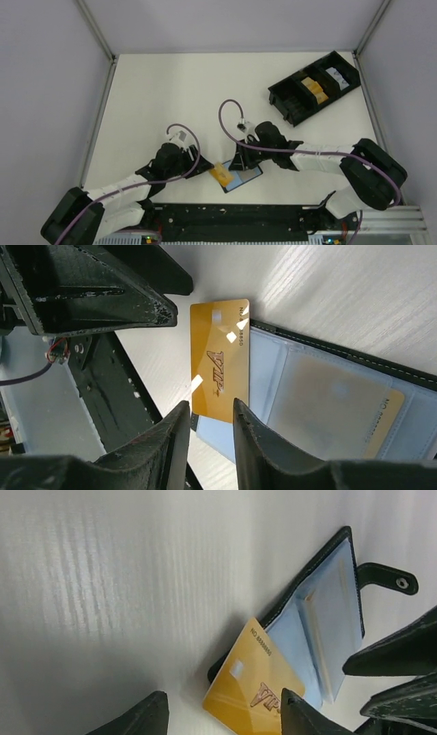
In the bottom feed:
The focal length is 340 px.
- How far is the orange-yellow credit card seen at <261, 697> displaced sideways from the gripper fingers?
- 2.2 centimeters right, approximately.
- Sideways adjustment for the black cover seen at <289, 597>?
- Maybe 3.9 centimeters right.
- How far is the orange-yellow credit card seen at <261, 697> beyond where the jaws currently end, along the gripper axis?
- Approx. 2.4 centimeters.
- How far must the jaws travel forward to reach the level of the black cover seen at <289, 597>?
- 7.3 centimeters along the approach axis.
